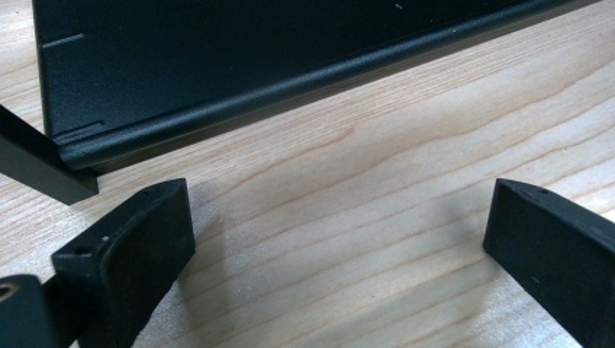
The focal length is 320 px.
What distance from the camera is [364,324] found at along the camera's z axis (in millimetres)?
95

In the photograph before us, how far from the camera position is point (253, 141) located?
0.391ft

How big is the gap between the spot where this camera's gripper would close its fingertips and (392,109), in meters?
0.042

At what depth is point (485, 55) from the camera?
134 millimetres

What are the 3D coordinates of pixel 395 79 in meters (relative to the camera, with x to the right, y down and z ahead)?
(0.036, -0.040, 0.130)

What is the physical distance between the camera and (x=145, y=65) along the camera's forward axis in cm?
11.7

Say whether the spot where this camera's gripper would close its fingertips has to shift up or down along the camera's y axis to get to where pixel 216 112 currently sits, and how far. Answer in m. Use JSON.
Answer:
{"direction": "up", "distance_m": 0.029}

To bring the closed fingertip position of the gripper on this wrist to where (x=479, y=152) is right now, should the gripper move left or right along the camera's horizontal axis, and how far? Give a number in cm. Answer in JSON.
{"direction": "right", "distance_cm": 5.5}

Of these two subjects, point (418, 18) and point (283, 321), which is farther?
point (418, 18)

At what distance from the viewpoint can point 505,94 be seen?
0.127 meters

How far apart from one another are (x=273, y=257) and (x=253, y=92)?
0.058m

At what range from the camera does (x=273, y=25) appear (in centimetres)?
12.7

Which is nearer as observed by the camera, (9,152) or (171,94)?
(9,152)

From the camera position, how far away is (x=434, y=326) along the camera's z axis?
9.5 cm

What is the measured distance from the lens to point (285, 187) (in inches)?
4.42

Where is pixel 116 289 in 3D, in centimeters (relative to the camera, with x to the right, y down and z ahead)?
(-3.7, 2.2, 6.1)

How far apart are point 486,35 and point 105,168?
160mm

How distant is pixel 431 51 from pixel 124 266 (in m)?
0.127

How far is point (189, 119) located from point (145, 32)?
0.048 meters

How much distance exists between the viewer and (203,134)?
0.390 ft

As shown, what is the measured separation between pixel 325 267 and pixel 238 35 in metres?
0.094

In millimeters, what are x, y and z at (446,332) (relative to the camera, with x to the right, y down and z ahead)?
(42, 48, 95)

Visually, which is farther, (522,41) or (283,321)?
(522,41)

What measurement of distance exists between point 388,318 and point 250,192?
6.1 cm

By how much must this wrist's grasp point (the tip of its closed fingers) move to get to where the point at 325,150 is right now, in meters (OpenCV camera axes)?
(-0.003, -0.016, 0.004)
